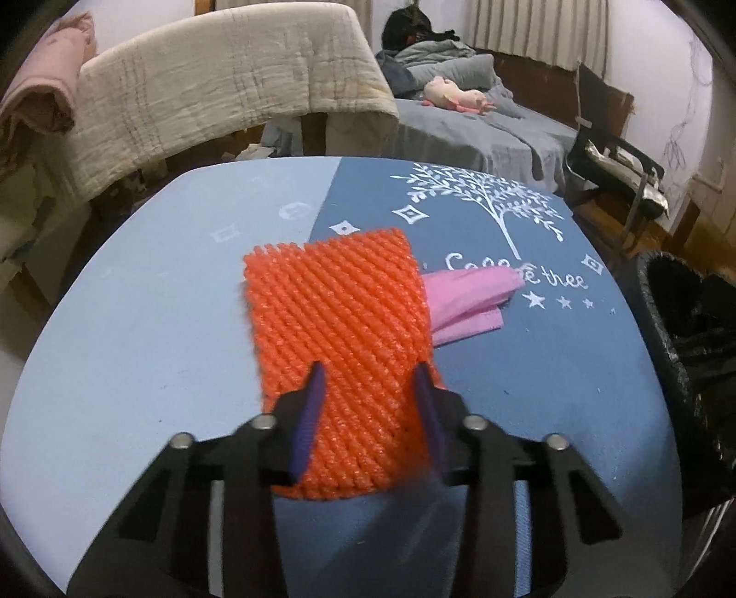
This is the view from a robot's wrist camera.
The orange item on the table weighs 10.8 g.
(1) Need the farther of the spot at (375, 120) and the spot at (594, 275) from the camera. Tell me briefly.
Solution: The spot at (375, 120) is the farther one.
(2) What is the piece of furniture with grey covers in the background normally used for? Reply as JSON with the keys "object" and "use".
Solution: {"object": "bed", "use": "sleeping or resting"}
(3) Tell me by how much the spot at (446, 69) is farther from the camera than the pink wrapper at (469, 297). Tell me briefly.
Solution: Depth difference is 38.6 inches.
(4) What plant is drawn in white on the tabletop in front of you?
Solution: A tree with leafy branches
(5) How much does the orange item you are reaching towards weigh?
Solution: 10.8 g
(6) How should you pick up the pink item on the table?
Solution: Grip its exposed end gently and draw it out slowly, since the orange item is lying against it.
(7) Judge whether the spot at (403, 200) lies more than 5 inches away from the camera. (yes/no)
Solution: yes
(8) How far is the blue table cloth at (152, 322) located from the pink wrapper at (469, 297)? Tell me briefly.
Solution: It's about 8.2 inches.
